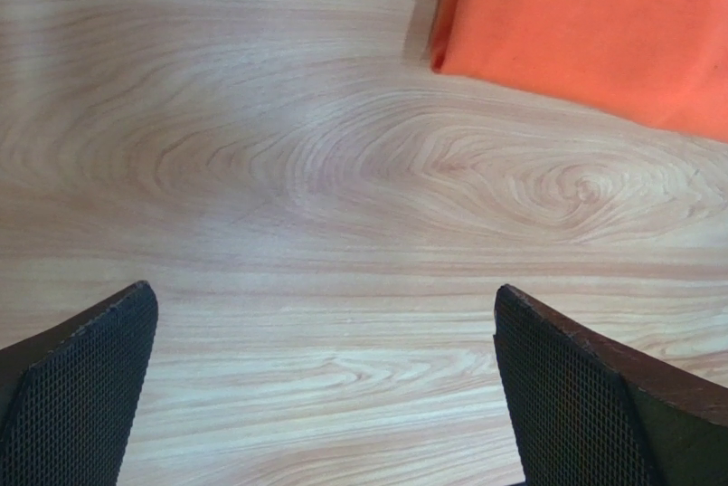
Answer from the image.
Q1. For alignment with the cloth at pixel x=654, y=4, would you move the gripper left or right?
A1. Right.

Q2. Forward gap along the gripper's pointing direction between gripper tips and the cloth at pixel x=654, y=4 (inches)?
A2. 4.6 inches.

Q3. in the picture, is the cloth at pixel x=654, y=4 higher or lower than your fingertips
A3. Higher.

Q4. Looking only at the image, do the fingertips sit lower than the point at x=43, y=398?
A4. No.

